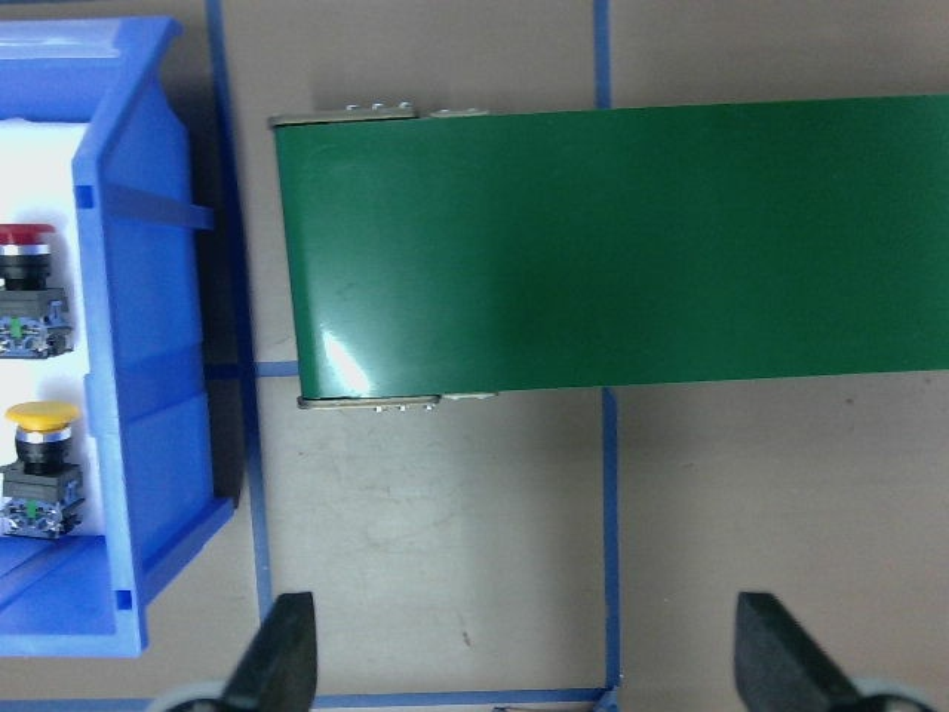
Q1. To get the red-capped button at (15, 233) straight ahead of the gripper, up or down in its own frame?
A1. Up.

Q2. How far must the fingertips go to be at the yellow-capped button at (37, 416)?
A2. ~363 millimetres.

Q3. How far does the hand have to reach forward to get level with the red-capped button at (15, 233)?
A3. ~232 millimetres.

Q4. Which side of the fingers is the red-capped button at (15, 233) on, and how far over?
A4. 272 millimetres left.

